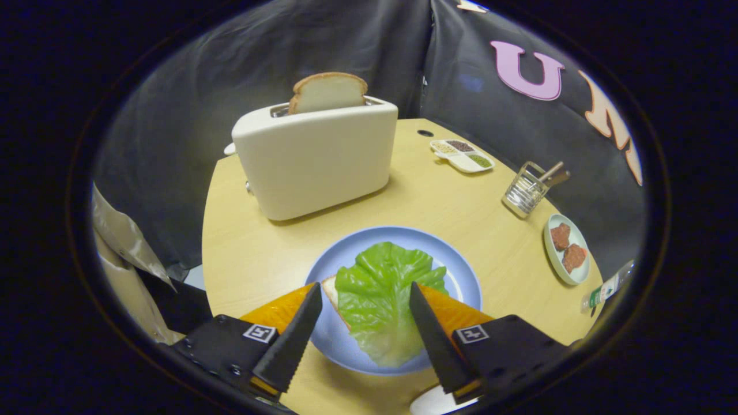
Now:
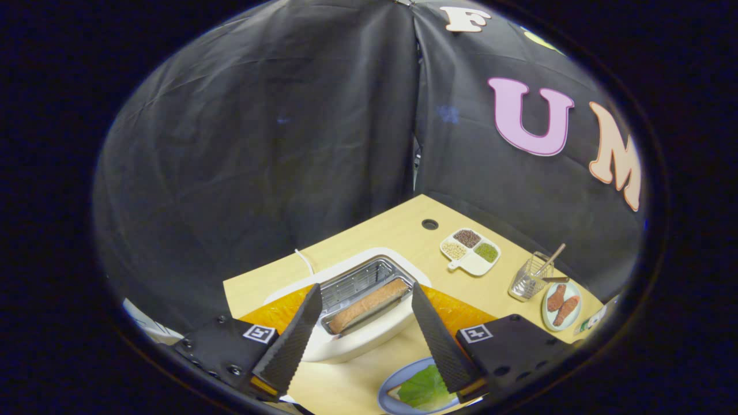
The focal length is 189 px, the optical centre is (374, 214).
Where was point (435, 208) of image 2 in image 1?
[433, 127]
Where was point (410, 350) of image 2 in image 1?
[374, 218]
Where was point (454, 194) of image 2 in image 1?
[457, 126]
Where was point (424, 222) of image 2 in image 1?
[420, 131]
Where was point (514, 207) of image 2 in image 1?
[514, 141]
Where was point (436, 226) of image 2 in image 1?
[431, 135]
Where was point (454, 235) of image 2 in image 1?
[447, 141]
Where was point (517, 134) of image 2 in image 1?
[516, 81]
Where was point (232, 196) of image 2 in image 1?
[249, 101]
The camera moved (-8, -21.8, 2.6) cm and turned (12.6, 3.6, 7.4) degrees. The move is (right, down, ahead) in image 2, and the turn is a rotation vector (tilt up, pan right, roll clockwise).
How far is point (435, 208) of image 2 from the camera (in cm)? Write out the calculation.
In image 1: (433, 127)
Lens distortion: too large to triangulate
Depth by eye ≈ 66.7 cm
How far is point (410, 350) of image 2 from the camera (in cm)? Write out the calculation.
In image 1: (374, 218)
Lens distortion: too large to triangulate
Depth by eye ≈ 25.7 cm
